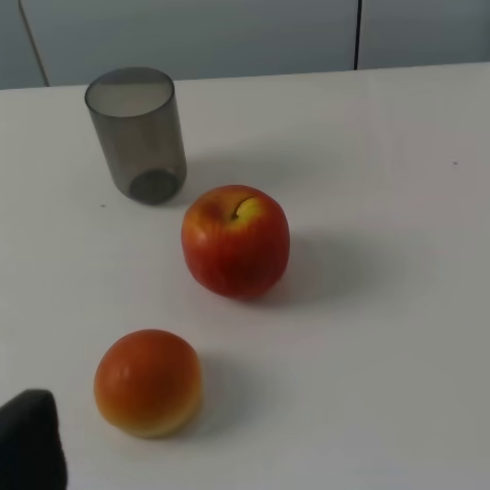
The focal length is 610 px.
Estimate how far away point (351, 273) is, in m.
0.473
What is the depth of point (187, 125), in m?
0.600
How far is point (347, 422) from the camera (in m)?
0.392
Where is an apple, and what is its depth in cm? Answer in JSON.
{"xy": [235, 229], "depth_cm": 41.3}
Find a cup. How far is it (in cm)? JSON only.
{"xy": [131, 101], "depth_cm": 50.7}
